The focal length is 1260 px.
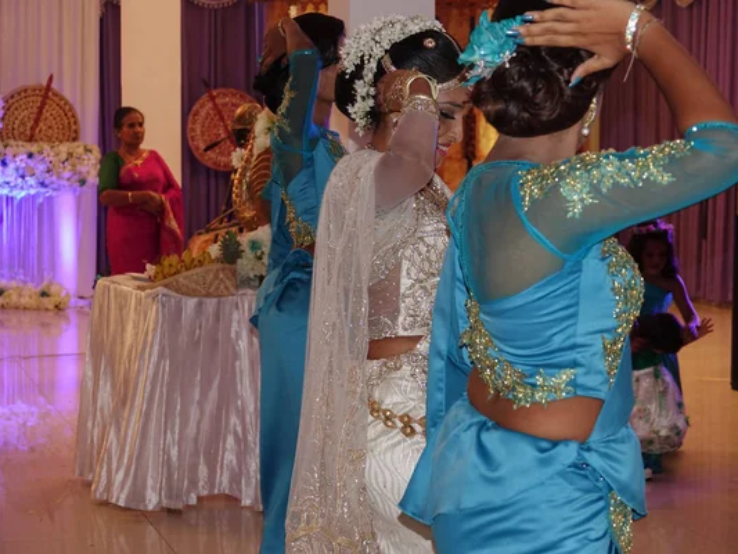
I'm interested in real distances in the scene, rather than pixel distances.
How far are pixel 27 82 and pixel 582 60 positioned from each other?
1102cm

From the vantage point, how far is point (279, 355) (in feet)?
11.9

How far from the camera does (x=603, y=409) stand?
2040 mm

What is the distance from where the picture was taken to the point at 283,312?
3662mm

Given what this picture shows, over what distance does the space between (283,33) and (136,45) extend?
7.26 meters

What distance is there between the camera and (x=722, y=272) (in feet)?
38.0

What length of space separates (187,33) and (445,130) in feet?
32.7

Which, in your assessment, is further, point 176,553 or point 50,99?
point 50,99

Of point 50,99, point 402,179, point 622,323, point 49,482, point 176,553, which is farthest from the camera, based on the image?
point 50,99

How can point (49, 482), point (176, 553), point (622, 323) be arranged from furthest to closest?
point (49, 482)
point (176, 553)
point (622, 323)

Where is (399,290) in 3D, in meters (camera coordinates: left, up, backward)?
(-0.07, -0.03, -2.92)

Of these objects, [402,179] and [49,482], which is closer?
[402,179]

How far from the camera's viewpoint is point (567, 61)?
2.01m

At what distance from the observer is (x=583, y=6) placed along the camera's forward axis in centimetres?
194

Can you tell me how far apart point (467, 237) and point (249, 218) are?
119 inches

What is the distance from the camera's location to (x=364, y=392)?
2.74 metres

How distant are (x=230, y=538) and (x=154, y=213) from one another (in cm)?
471

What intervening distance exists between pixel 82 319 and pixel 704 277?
5709 mm

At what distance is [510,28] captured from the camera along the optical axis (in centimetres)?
205

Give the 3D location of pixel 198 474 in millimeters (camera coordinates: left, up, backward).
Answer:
(681, -789, -5037)

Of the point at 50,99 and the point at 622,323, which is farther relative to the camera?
the point at 50,99

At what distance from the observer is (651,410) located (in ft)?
18.1

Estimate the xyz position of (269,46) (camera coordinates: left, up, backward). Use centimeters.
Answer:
(31, 71, -389)
